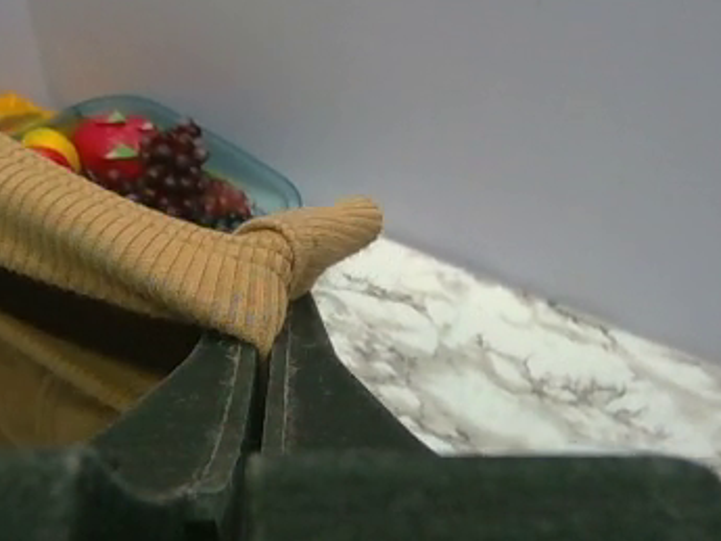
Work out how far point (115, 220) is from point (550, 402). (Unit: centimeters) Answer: approximately 71.8 centimeters
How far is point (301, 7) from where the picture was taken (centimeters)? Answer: approximately 81.8 centimeters
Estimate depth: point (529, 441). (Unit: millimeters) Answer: approximately 775 millimeters
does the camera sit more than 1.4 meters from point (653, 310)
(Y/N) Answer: N
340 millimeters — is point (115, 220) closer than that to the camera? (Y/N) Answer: Y
